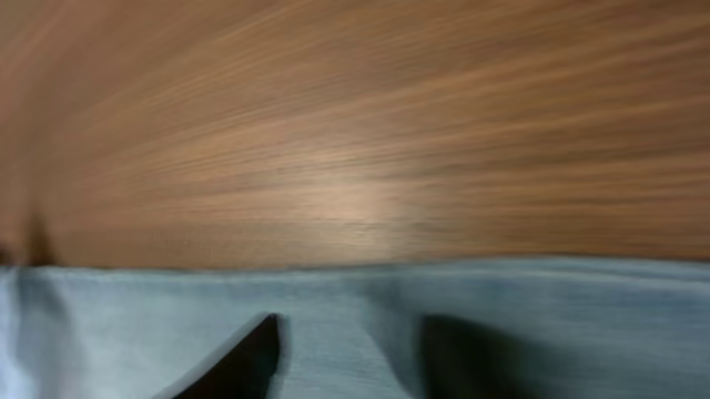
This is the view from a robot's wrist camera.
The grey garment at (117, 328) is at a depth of 0.206 m.
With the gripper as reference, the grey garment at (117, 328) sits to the left.
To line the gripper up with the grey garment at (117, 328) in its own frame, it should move 0.136 m left and 0.083 m down.
